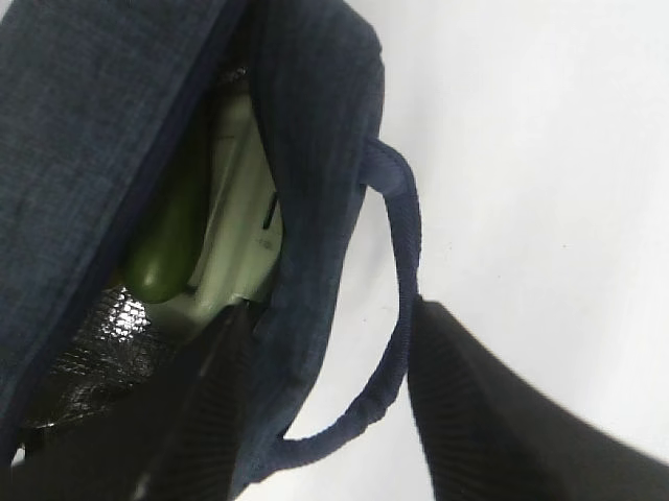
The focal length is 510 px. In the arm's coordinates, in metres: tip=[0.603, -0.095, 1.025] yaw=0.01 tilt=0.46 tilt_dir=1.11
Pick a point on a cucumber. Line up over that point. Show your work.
Cucumber: at (163, 249)
Where the gripper would land: (272, 282)
Offset right in the picture ≈ -0.047 m
Offset up in the picture ≈ 0.015 m
Picture right, in the arm's axes = (cos(yaw), sin(yaw)) = (cos(0.01), sin(0.01)) = (1.000, 0.010)
Picture up, in the arm's axes = (-sin(yaw), cos(yaw)) = (-0.010, 1.000)
Move = offset right × picture right + offset up × picture up = -0.047 × (1.000, 0.010) + 0.015 × (-0.010, 1.000) = (-0.047, 0.015) m
Target = tip + move = (0.603, -0.095) + (-0.047, 0.015) = (0.556, -0.080) m
Distance to move = √((-0.047)² + 0.015²) = 0.049 m
Lined up already (within 0.02 m)? 0.049 ≥ 0.02, so no
